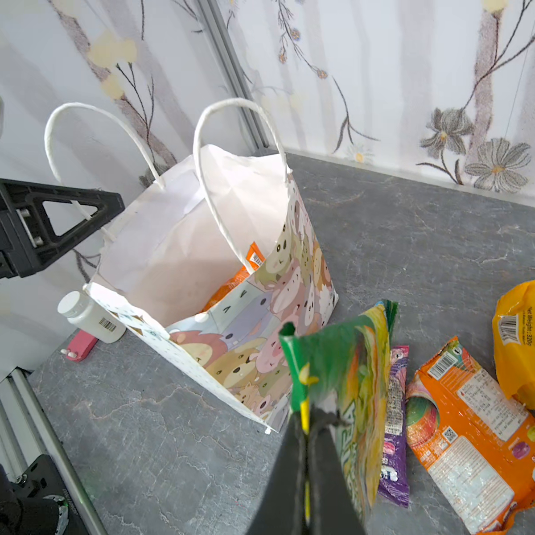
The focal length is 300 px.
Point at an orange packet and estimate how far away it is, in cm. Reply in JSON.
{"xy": [492, 455], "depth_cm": 30.9}
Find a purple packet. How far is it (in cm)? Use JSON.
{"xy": [394, 491], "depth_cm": 31.7}
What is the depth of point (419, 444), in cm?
33.4
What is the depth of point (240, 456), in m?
0.396
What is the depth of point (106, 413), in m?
0.484
